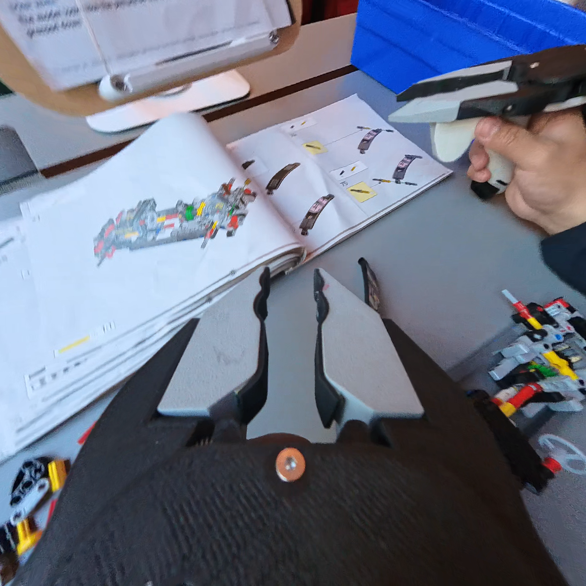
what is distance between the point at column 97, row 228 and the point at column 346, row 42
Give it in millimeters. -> 558
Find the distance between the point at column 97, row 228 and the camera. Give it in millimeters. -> 232
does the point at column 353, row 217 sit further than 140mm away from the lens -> yes
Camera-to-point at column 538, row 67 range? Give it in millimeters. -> 207
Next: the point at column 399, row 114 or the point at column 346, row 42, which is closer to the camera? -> point at column 399, row 114
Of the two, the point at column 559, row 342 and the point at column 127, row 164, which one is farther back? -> point at column 127, row 164
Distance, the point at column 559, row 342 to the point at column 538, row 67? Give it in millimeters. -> 232
